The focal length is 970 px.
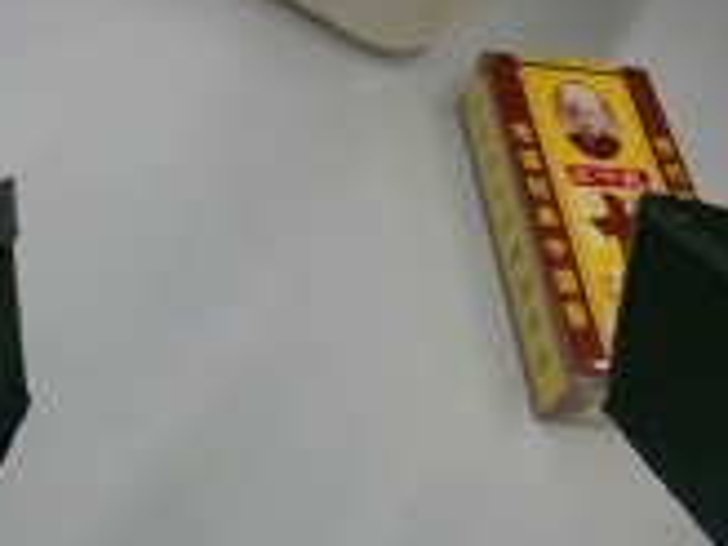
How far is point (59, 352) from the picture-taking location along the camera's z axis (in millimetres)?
233

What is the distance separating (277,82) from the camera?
0.314m

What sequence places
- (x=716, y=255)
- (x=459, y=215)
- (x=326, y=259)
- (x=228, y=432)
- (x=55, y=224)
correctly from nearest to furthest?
(x=716, y=255), (x=228, y=432), (x=55, y=224), (x=326, y=259), (x=459, y=215)

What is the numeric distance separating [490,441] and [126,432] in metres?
0.095

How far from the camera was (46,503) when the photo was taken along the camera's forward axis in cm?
21.0

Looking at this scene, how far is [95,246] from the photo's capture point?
0.256 m

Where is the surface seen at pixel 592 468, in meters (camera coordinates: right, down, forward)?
(0.059, 0.052, 0.260)

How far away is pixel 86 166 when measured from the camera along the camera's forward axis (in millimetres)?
271

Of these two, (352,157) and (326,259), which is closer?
(326,259)

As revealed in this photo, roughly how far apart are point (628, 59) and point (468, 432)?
7.25 inches

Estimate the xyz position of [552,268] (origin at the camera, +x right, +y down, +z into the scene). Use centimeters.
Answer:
(5.0, -0.1, 26.6)

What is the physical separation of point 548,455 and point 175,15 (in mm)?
184

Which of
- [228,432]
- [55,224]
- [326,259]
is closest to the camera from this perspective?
[228,432]

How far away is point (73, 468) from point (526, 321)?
128 mm

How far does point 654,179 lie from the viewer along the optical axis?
0.300 meters

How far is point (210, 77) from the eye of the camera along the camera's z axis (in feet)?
1.008

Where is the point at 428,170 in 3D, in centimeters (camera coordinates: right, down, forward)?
(1.9, -3.2, 30.9)

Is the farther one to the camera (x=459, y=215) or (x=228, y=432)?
(x=459, y=215)

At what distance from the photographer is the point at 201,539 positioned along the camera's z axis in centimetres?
21.6

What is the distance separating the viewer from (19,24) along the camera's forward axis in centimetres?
29.7

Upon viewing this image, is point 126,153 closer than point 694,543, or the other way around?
point 694,543

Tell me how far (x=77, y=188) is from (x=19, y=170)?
1.7cm

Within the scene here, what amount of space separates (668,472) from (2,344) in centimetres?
7.0
